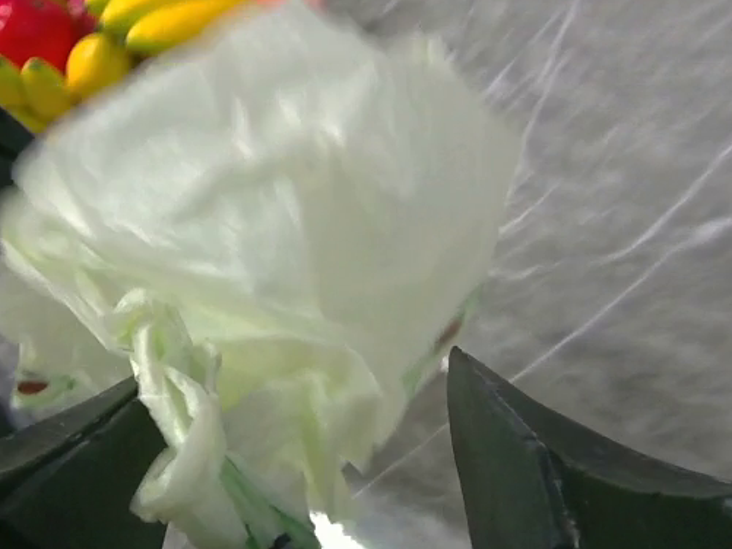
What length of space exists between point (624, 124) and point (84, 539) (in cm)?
45.9

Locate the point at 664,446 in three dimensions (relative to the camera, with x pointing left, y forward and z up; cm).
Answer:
(-17.3, 33.6, -10.0)

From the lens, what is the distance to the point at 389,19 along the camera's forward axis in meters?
0.629

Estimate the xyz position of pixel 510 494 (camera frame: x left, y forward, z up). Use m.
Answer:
(-0.024, 0.097, -0.037)

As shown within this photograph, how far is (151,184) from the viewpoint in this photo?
0.586ft

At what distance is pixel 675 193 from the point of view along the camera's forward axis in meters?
0.403

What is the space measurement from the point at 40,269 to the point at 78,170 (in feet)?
0.120

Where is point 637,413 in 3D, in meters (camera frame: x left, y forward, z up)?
(-0.163, 0.349, -0.084)

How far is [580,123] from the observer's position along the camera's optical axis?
46.2cm

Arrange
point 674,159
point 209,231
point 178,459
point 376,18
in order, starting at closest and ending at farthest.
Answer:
point 178,459, point 209,231, point 674,159, point 376,18

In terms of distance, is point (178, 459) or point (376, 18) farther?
point (376, 18)

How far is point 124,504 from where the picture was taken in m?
0.101

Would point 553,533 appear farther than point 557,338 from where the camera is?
No

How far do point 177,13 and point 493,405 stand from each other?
18.12 inches

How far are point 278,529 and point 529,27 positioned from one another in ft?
1.718

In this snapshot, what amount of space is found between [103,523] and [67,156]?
14.6cm

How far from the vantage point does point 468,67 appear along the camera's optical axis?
1.784 feet

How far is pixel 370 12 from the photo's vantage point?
2.130ft

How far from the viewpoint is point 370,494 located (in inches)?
15.61

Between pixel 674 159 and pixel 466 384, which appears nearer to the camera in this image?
pixel 466 384

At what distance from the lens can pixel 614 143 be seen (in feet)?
1.448

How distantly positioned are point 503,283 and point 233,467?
33.9 centimetres

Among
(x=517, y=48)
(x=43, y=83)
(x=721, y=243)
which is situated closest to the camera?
(x=721, y=243)
